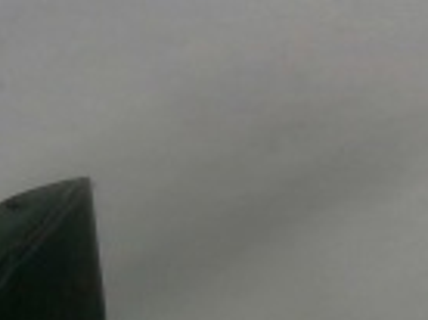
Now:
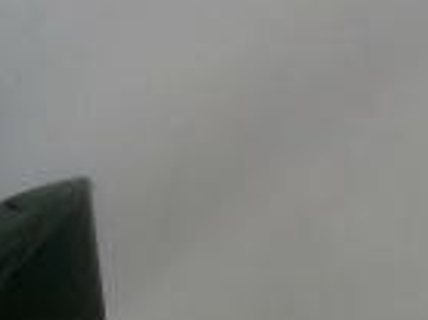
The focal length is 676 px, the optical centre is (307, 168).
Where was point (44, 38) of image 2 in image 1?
out of view
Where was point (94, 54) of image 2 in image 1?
out of view
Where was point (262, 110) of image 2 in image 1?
out of view
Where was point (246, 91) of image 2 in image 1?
out of view
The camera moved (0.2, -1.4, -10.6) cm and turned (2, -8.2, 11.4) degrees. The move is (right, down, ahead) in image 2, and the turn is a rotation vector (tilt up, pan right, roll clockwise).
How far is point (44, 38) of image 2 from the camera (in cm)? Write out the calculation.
Same point in image 1: out of view, so can't triangulate
Depth ≈ 24.8 cm
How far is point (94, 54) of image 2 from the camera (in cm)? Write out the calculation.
Same point in image 1: out of view, so can't triangulate
Depth ≈ 24.9 cm
